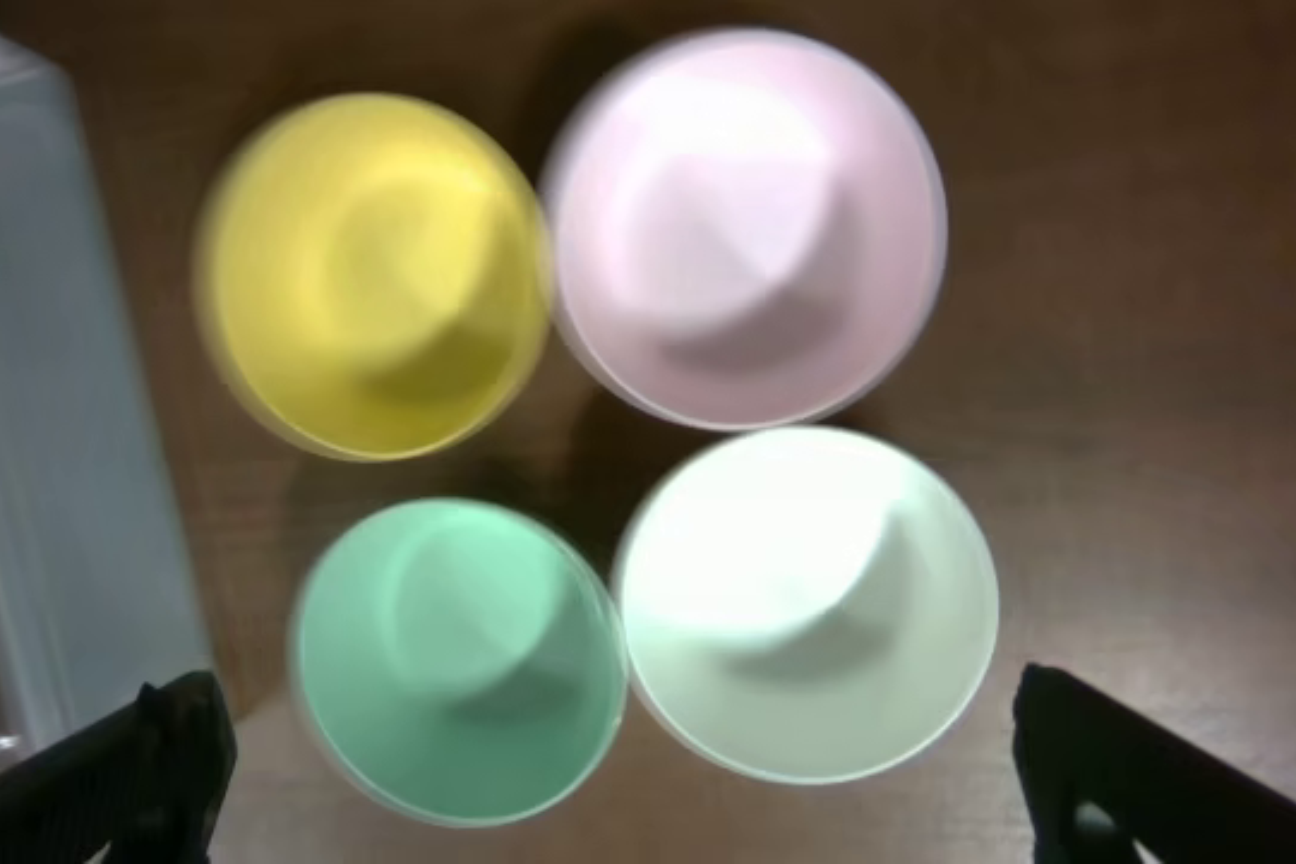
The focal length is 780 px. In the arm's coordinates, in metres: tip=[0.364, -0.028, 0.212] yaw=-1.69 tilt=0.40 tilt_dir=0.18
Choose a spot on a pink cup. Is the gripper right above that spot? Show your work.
Pink cup: at (742, 188)
Spot straight below the gripper: (673, 497)
Offset right in the image ~ 0.024 m
Offset up in the image ~ 0.117 m
Image right, in the arm's axes = (cos(yaw), sin(yaw)) = (cos(-1.69), sin(-1.69)) = (-0.119, -0.993)
Image up, in the arm's axes = (-sin(yaw), cos(yaw)) = (0.993, -0.119)
Move = offset right * image right + offset up * image up = 0.024 * (-0.119, -0.993) + 0.117 * (0.993, -0.119) = (0.113, -0.038) m
Target = tip + move = (0.364, -0.028) + (0.113, -0.038) = (0.477, -0.066) m
Length of the move = sqrt(0.113**2 + (-0.038)**2) = 0.119 m
Lined up (within 0.02 m)? 0.119 >= 0.02, so no
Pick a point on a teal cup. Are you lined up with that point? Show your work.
Teal cup: at (459, 668)
Spot straight below the gripper: (673, 497)
Offset right in the image ~ -0.090 m
Offset up in the image ~ -0.077 m
Image right, in the arm's axes = (cos(yaw), sin(yaw)) = (cos(-1.69), sin(-1.69)) = (-0.119, -0.993)
Image up, in the arm's axes = (-sin(yaw), cos(yaw)) = (0.993, -0.119)
Move = offset right * image right + offset up * image up = -0.090 * (-0.119, -0.993) + (-0.077) * (0.993, -0.119) = (-0.066, 0.099) m
Target = tip + move = (0.364, -0.028) + (-0.066, 0.099) = (0.298, 0.071) m
Length of the move = sqrt((-0.066)**2 + 0.099**2) = 0.119 m
Lined up (within 0.02 m)? 0.119 >= 0.02, so no
